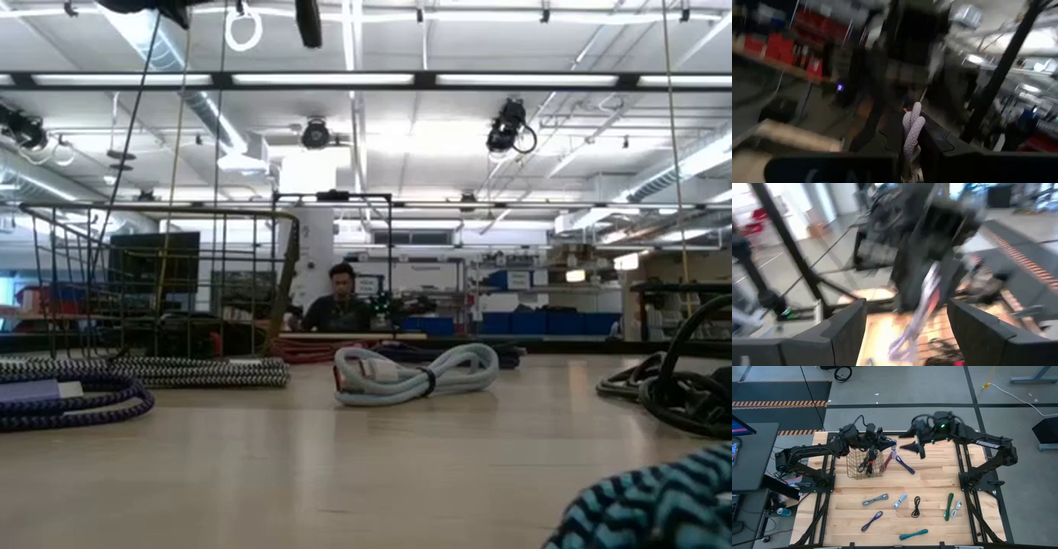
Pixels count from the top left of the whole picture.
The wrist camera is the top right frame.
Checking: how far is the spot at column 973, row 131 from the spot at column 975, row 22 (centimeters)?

363.0

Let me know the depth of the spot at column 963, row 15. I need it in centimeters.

349.1

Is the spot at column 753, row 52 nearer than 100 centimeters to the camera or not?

No.

